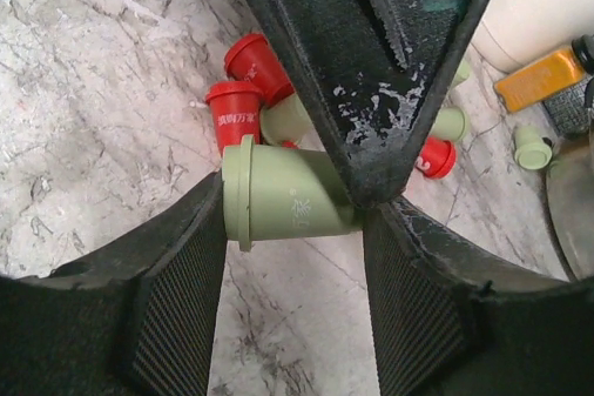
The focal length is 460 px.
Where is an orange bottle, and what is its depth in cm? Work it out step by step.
Position in the image: (571, 64)
Endpoints: (542, 58), (559, 90)
Apparent size = sqrt((559 - 542)**2 + (90 - 58)**2) = 36 px
Actual size ~ 3.9 cm
Depth = focal length * actual size / apparent size = 460 * 3.9 / 36 = 49.8 cm
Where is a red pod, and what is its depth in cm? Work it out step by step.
Position in the image: (251, 62)
Endpoints: (238, 42), (275, 104)
Apparent size = sqrt((275 - 238)**2 + (104 - 42)**2) = 72 px
Actual size ~ 4.7 cm
Depth = focal length * actual size / apparent size = 460 * 4.7 / 72 = 30.0 cm
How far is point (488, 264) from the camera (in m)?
0.077
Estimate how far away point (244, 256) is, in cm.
27.8
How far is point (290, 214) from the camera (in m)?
0.135
